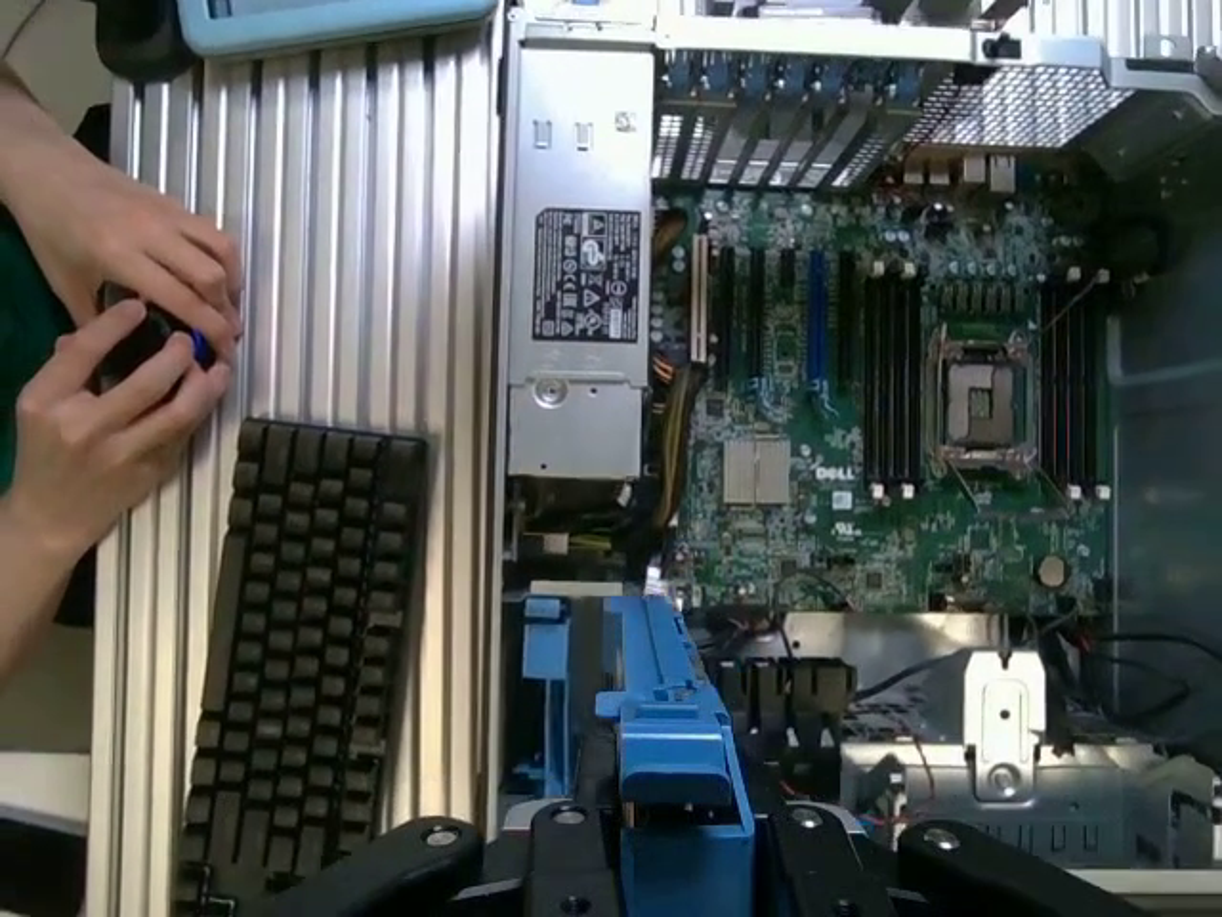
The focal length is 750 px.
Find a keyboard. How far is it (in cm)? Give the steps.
Pixel: (325, 535)
Opposite edges: (209, 664), (398, 691)
Size in pixels = sqrt((398 - 209)^2 + (691 - 664)^2) = 191 px
Real size: about 12.1 cm
Distance from the camera = focal length * real size / size in pixels = 750 * 12.1 / 191 = 47.5 cm
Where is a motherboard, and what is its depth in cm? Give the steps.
Pixel: (898, 438)
Opposite edges: (881, 191), (881, 612)
Size in pixels = 612 - 191 = 421 px
Real size: about 28.8 cm
Distance from the camera = focal length * real size / size in pixels = 750 * 28.8 / 421 = 51.3 cm
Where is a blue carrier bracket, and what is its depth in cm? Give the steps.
Pixel: (222, 29)
Opposite edges: (182, 28), (449, 28)
Size in pixels = 449 - 182 = 267 px
Real size: about 17.7 cm
Distance from the camera = focal length * real size / size in pixels = 750 * 17.7 / 267 = 49.7 cm
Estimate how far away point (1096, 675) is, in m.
0.510
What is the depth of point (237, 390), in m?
0.519
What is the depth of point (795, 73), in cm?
38.2
